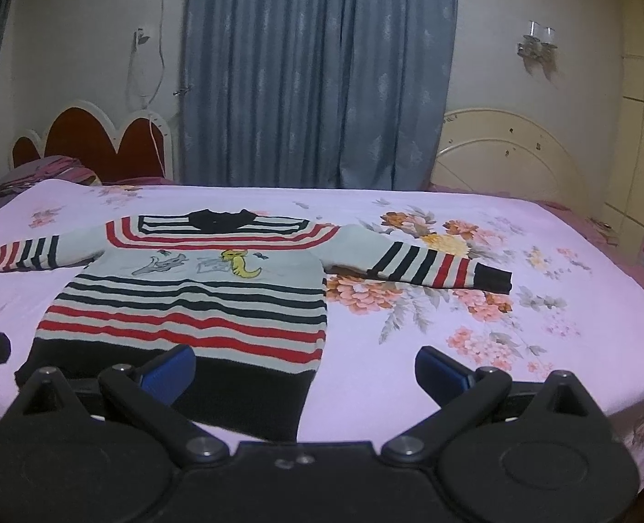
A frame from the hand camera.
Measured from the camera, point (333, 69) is 174.2 centimetres away.
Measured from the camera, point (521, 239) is 80.4 centimetres away.
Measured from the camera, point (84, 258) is 58.8 centimetres away.
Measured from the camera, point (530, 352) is 43.8 centimetres away.
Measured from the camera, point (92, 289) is 49.9 centimetres away.
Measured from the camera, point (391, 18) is 161.8 centimetres away.
